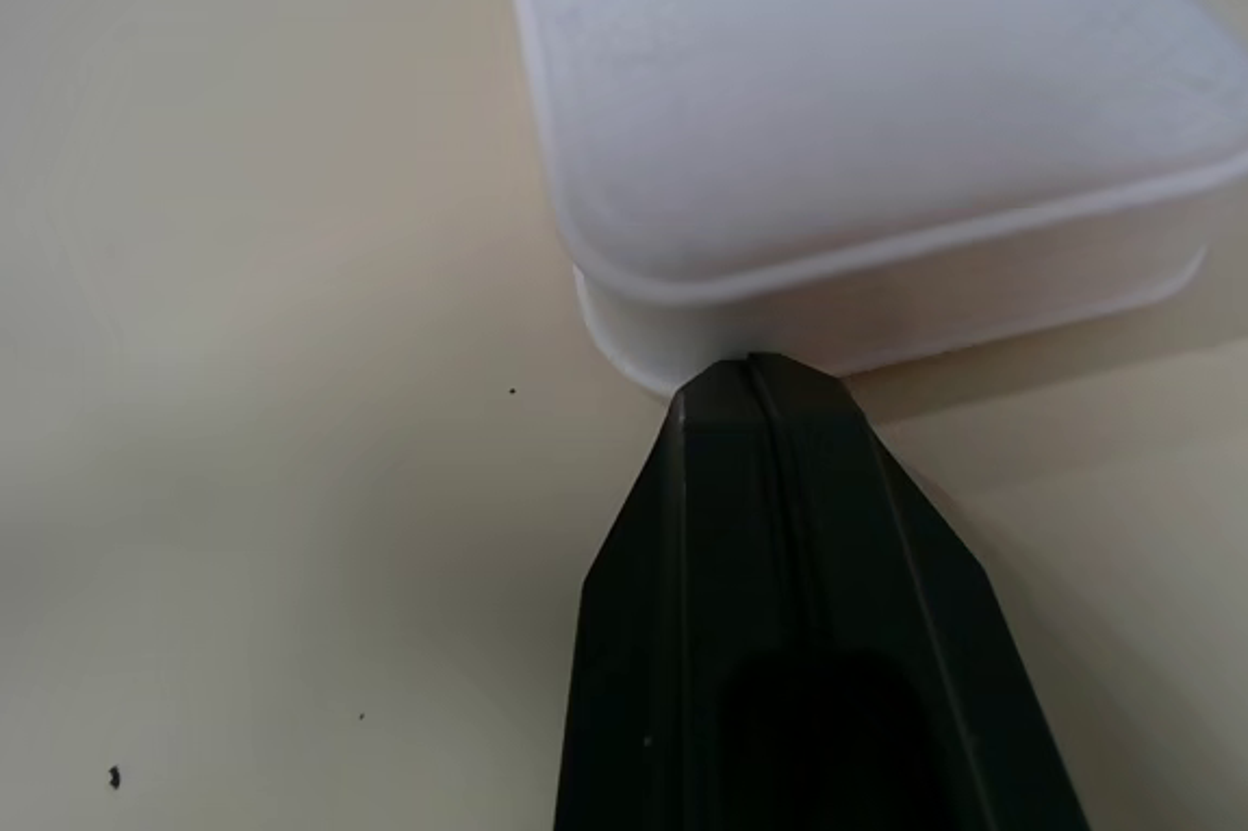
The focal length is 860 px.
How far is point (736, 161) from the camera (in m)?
0.086
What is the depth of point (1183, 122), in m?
0.084
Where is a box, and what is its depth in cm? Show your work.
Pixel: (880, 105)
Endpoints: (535, 102), (1196, 2)
Apparent span = √((1196 − 535)² + (102 − 2)²) = 669 px
Real span ≈ 7.4 cm
Depth = focal length × real span / apparent span = 860 × 7.4 / 669 = 9.5 cm
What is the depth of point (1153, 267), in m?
0.097
